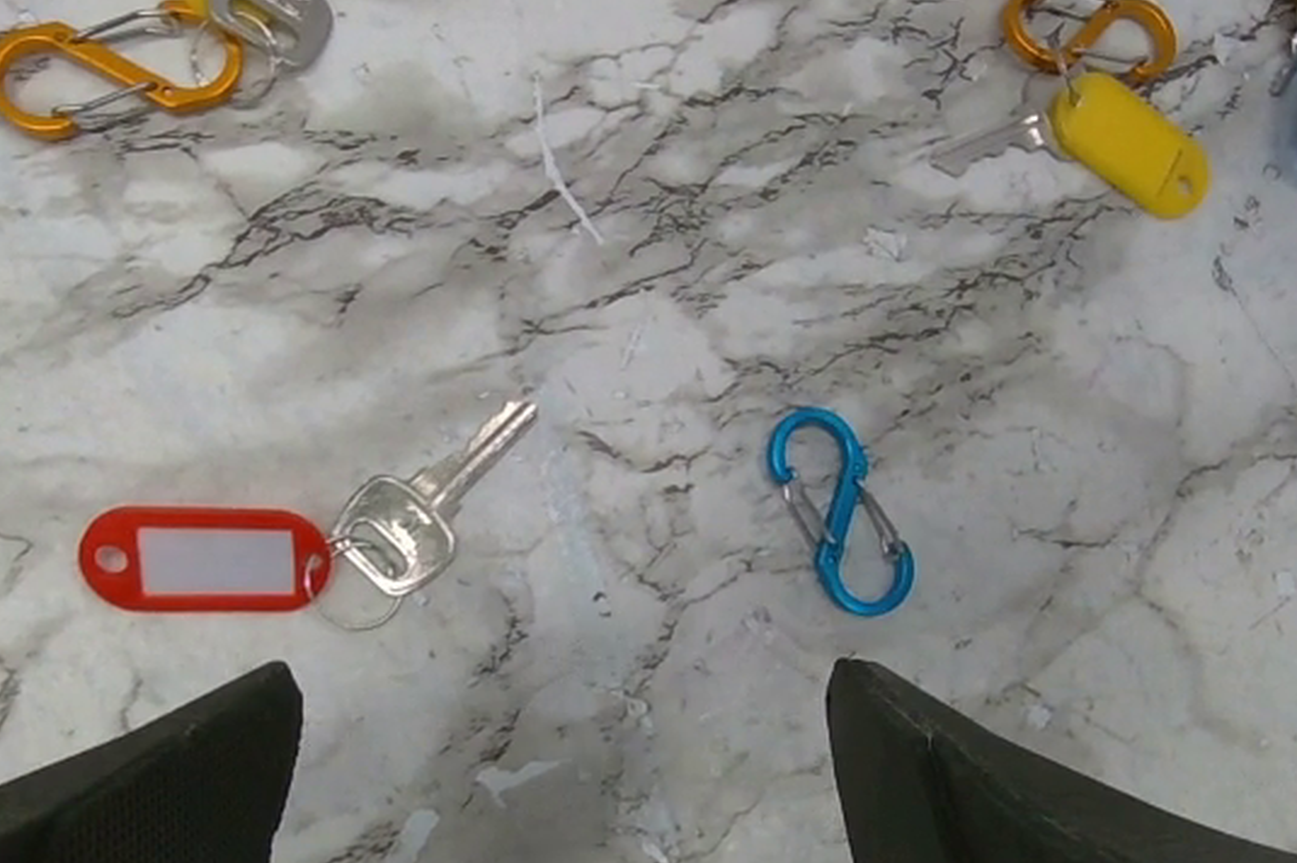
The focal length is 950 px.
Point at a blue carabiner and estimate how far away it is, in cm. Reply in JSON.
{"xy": [825, 529], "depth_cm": 22.3}
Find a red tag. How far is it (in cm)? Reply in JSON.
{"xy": [151, 558], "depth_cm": 19.2}
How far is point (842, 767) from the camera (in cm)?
14.2
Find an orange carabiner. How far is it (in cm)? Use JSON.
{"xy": [173, 18], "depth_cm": 20.3}
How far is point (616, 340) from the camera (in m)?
0.22
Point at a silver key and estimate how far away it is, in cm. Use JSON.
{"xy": [393, 534], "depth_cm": 20.6}
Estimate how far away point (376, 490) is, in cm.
20.6
